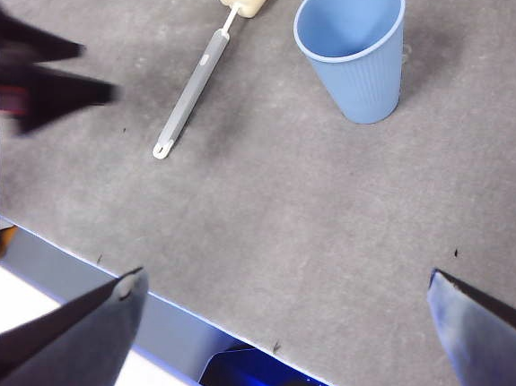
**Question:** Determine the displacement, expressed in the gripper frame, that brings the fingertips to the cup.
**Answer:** right 4.9 cm, then up 8.5 cm, then forward 25.5 cm

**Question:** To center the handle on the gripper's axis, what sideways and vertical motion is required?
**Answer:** left 10.6 cm, then up 2.7 cm

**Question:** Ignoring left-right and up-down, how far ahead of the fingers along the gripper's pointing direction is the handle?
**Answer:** roughly 35.4 cm

